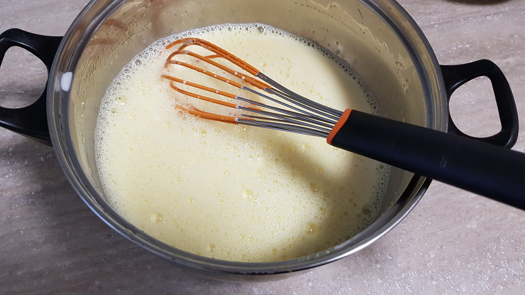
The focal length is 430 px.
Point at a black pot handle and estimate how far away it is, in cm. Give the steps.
Pixel: (499, 93)
Edges: (461, 64), (515, 142)
Span in pixels = sqrt((515 - 461)^2 + (142 - 64)^2) = 95 px
Real span ≈ 5.7 cm
Distance = focal length * real span / span in pixels = 430 * 5.7 / 95 = 25.8 cm
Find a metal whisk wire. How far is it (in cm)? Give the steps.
Pixel: (273, 119)
Edges: (168, 58), (330, 129)
Span in pixels = sqrt((330 - 168)^2 + (129 - 58)^2) = 177 px
Real span ≈ 12.5 cm
Distance = focal length * real span / span in pixels = 430 * 12.5 / 177 = 30.4 cm
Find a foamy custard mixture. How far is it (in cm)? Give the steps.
Pixel: (235, 160)
Edges: (97, 126), (385, 185)
Span in pixels = sqrt((385 - 97)^2 + (185 - 126)^2) = 294 px
Real span ≈ 22.0 cm
Distance = focal length * real span / span in pixels = 430 * 22.0 / 294 = 32.2 cm
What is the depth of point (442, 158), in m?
0.218
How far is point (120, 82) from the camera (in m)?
0.347
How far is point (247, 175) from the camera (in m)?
0.315
